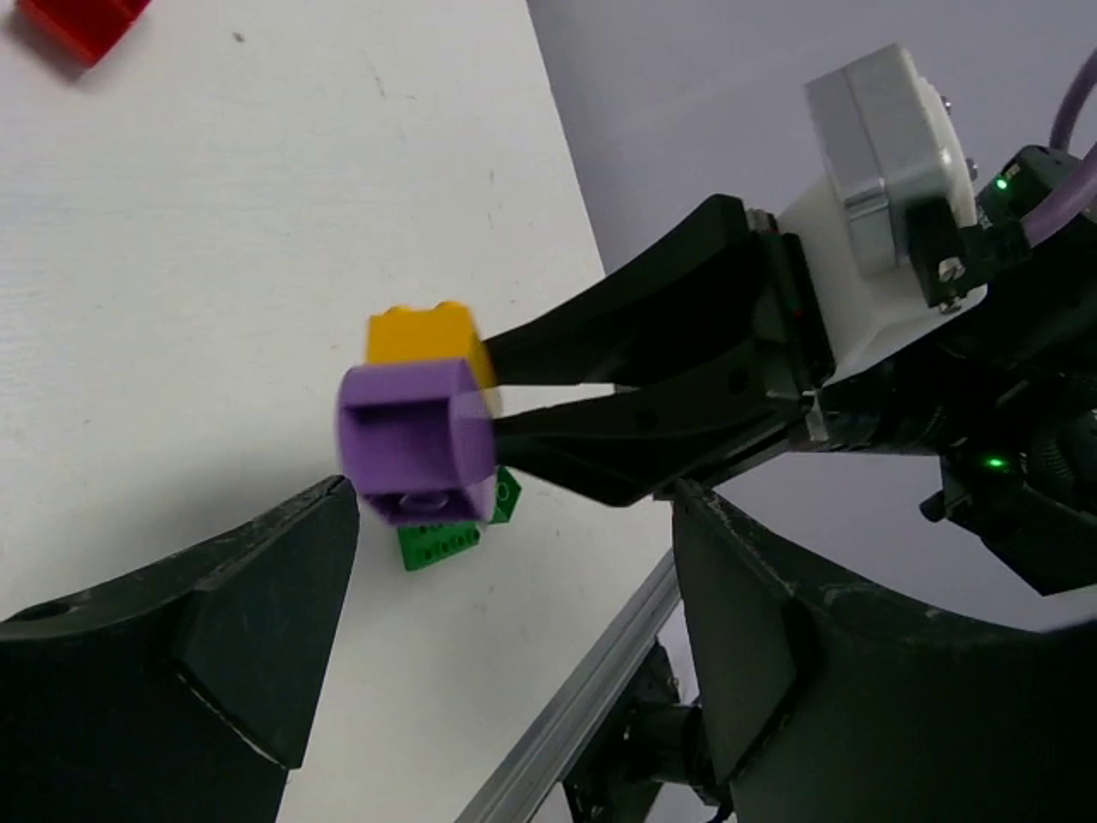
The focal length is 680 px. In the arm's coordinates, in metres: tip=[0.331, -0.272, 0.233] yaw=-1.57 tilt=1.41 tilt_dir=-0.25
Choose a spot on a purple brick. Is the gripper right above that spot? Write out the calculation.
Purple brick: pixel (417, 438)
Spot straight below the gripper: (61, 574)
Gap right in the picture ≈ 0.003 m
Gap up in the picture ≈ 0.021 m
Picture right, in the arm's axes = (cos(yaw), sin(yaw)) = (cos(-1.57), sin(-1.57)) = (0.001, -1.000)
Picture up, in the arm's axes = (-sin(yaw), cos(yaw)) = (1.000, 0.001)
Move = gap right * picture right + gap up * picture up = 0.003 * (0.001, -1.000) + 0.021 * (1.000, 0.001) = (0.021, -0.003) m
Goal = tip + move = (0.331, -0.272) + (0.021, -0.003) = (0.352, -0.275) m
Length of the move = sqrt(0.021^2 + (-0.003)^2) = 0.021 m
Lined up (within 0.02 m)? 0.021 >= 0.02, so no
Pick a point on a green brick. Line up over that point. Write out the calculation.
Green brick: pixel (424, 544)
Spot straight below the gripper: (61, 574)
Gap right in the picture ≈ 0.192 m
Gap up in the picture ≈ 0.044 m
Picture right, in the arm's axes = (cos(yaw), sin(yaw)) = (cos(-1.57), sin(-1.57)) = (0.001, -1.000)
Picture up, in the arm's axes = (-sin(yaw), cos(yaw)) = (1.000, 0.001)
Move = gap right * picture right + gap up * picture up = 0.192 * (0.001, -1.000) + 0.044 * (1.000, 0.001) = (0.044, -0.192) m
Goal = tip + move = (0.331, -0.272) + (0.044, -0.192) = (0.375, -0.464) m
Length of the move = sqrt(0.044^2 + (-0.192)^2) = 0.197 m
Lined up before moving (within 0.02 m)? 0.197 >= 0.02, so no
